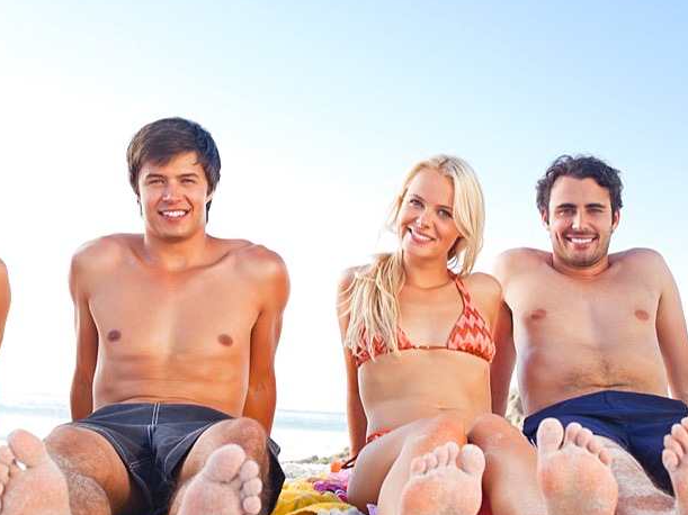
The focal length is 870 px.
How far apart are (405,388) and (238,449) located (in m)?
1.52

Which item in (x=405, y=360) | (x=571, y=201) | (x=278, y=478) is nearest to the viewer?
(x=278, y=478)

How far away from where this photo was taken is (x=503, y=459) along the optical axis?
114 inches

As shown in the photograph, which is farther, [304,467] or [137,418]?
[304,467]

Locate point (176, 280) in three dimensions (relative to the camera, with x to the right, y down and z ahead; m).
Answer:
(-0.75, 0.10, 3.85)

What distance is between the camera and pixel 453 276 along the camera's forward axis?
4.15 m

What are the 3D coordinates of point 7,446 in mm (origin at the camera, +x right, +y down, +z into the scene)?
(-879, 496, 2241)

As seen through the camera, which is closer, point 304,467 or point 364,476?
point 364,476

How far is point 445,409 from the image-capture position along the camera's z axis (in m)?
3.64

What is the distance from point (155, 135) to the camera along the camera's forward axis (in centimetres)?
387

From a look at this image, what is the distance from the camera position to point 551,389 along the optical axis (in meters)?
4.26

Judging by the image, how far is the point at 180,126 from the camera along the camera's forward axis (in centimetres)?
390

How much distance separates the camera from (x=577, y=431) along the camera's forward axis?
2.49m

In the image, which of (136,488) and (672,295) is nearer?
(136,488)

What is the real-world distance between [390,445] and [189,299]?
1176 mm

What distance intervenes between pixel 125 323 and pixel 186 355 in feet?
1.02

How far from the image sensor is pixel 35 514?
2249 millimetres

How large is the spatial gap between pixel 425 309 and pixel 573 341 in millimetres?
876

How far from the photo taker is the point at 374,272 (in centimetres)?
404

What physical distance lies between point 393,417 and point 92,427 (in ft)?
4.04

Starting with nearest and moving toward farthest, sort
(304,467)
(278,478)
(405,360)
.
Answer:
1. (278,478)
2. (405,360)
3. (304,467)

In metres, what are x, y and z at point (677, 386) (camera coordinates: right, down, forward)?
(1.71, 0.66, 4.60)

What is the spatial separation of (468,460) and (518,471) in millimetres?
525
